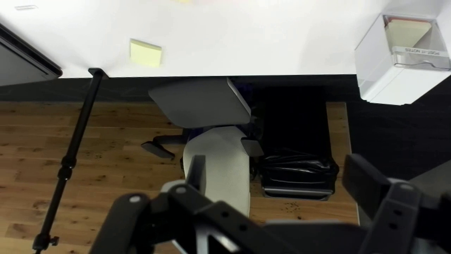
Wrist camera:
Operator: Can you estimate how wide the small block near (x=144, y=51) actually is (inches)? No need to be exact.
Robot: ~3 in
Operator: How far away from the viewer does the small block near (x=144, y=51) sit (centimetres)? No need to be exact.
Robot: ~69 cm
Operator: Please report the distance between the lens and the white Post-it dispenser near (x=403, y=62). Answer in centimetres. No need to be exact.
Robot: ~47 cm
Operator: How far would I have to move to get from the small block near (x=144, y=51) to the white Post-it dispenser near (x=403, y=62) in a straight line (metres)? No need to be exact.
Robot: ~0.59 m
